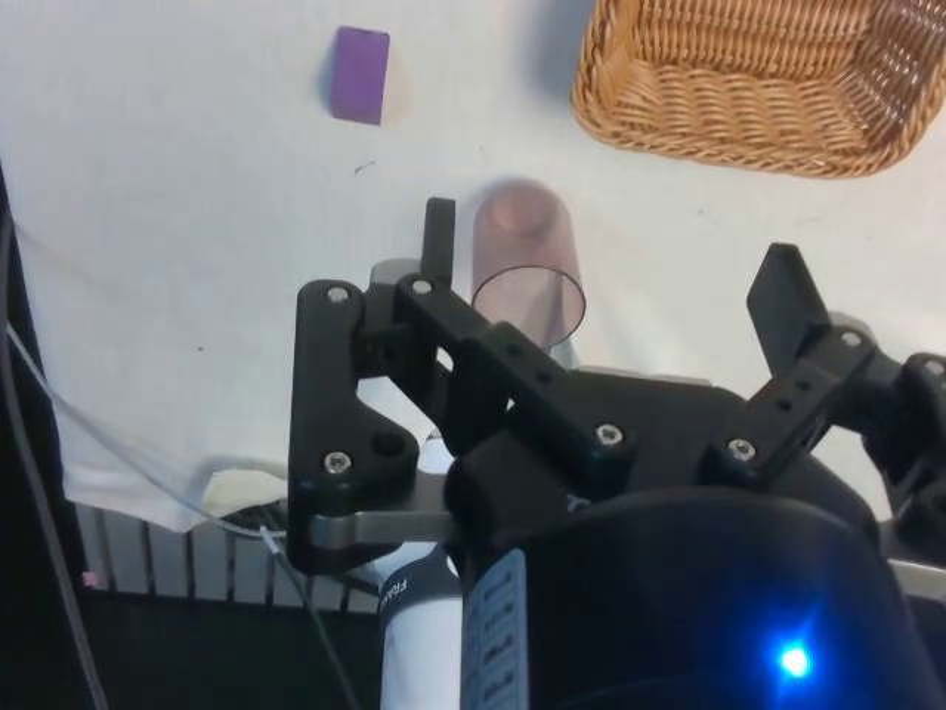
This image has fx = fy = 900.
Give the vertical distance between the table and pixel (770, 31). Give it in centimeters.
1.6 centimetres
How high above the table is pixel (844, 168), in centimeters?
6.6 centimetres
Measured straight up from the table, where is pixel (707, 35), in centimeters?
1.5 centimetres
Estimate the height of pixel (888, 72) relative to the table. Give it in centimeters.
3.7 centimetres
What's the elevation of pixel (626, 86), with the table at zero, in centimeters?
3.8 centimetres
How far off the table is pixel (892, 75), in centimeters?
4.0 centimetres
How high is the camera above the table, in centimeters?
49.6 centimetres
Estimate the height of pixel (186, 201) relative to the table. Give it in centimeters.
0.0 centimetres
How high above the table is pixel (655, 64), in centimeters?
1.6 centimetres
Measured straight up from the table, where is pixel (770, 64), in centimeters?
1.6 centimetres
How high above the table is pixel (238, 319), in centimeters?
0.0 centimetres
